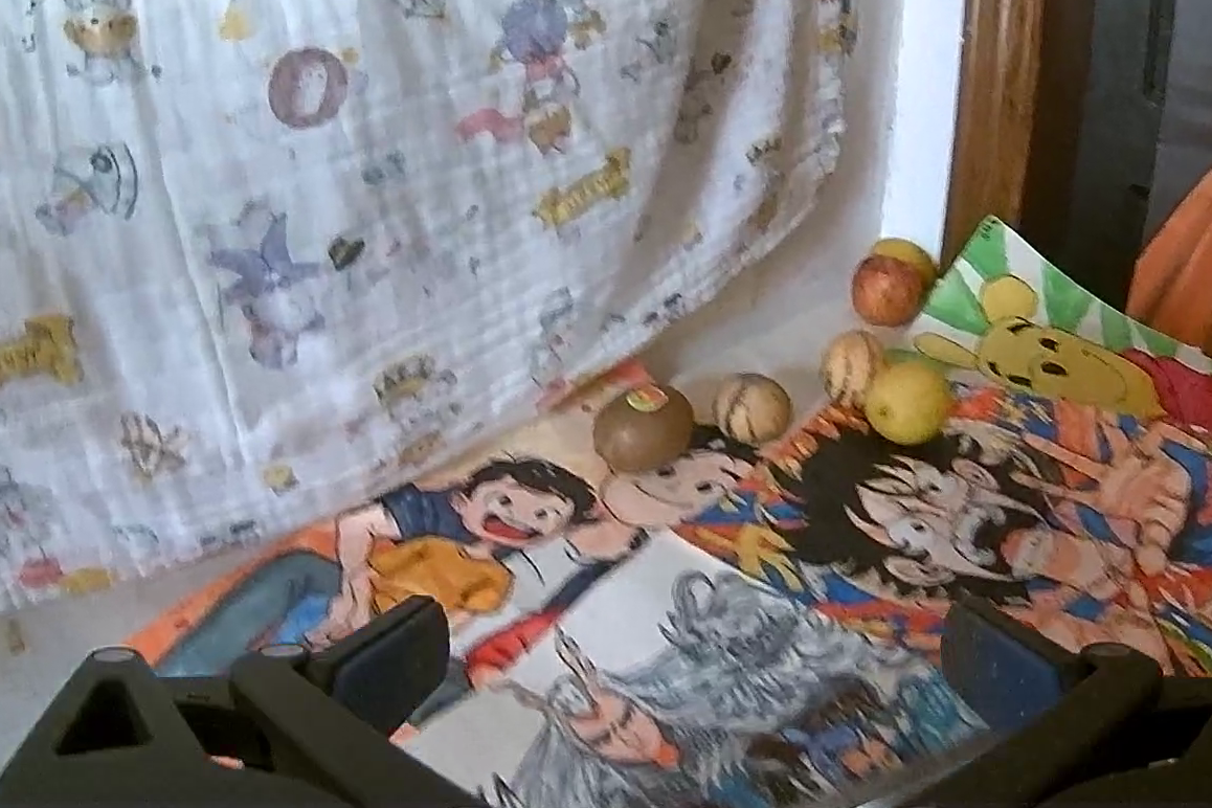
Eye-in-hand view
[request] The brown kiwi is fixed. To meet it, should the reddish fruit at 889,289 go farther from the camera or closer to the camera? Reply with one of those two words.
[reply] Closer.
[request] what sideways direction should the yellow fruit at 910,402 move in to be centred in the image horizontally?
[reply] Left.
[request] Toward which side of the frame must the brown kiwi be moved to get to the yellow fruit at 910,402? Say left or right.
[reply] Right.
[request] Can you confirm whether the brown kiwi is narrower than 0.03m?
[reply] No.
